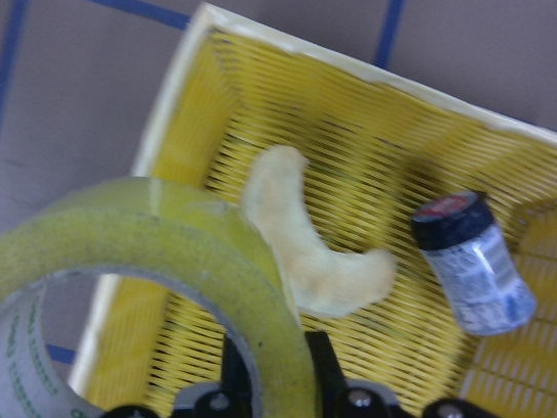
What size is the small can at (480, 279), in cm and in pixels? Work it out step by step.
Physical size ~ 8.7 cm
Edge pixels: (440, 198), (506, 331)
Size in the image = sqrt((506 - 440)**2 + (331 - 198)**2) = 148 px
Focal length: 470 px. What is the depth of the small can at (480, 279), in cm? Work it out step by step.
Depth = focal length * physical size / size in the image = 470 * 8.7 / 148 = 27.6 cm
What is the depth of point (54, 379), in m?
0.170
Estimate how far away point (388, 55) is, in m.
0.314
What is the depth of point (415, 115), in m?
0.267
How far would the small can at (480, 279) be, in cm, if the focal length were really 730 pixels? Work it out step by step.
Depth = focal length * physical size / size in the image = 730 * 8.7 / 148 = 42.9 cm
